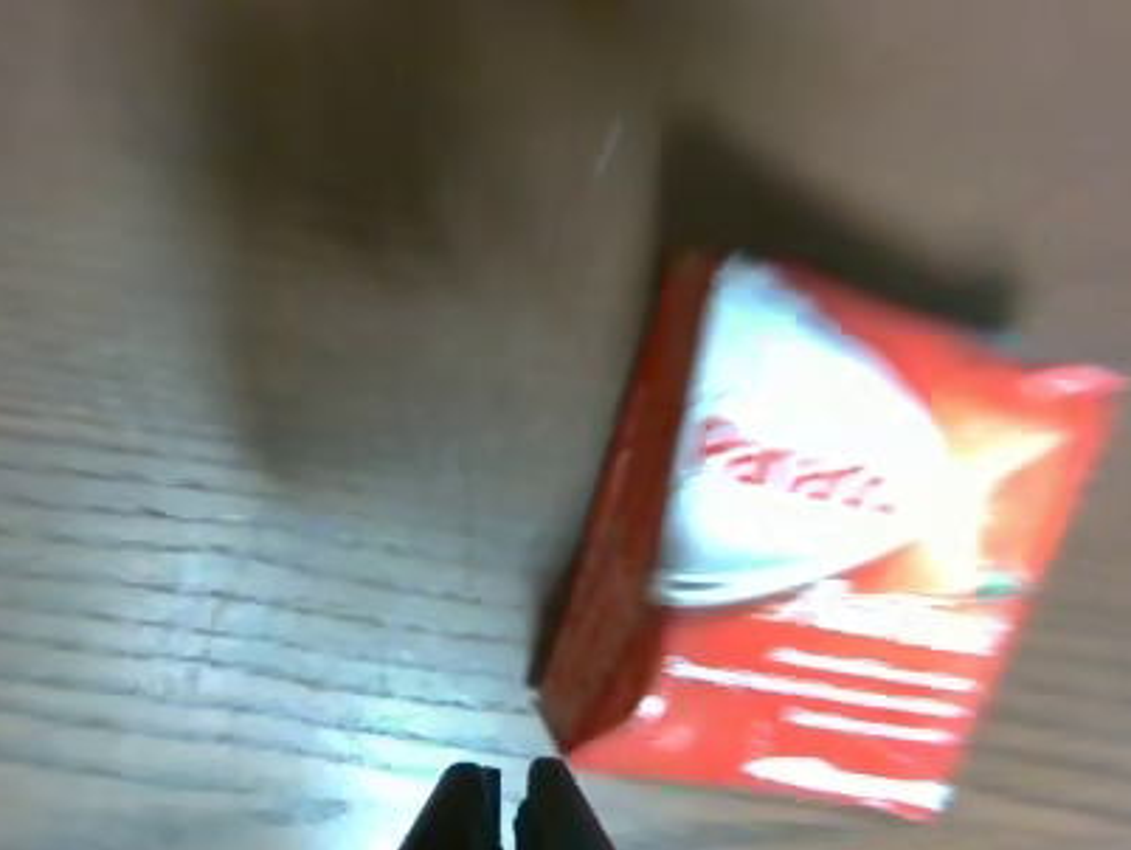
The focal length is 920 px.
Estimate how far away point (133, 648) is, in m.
0.169
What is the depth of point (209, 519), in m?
0.165
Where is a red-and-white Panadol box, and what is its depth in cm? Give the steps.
Location: (853, 457)
Opposite edges: (738, 787), (900, 310)
Size in pixels = sqrt((900 - 738)**2 + (787 - 310)**2) = 504 px
Physical size ~ 8.0 cm
Distance = focal length * physical size / size in pixels = 920 * 8.0 / 504 = 14.6 cm
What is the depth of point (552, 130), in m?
0.158
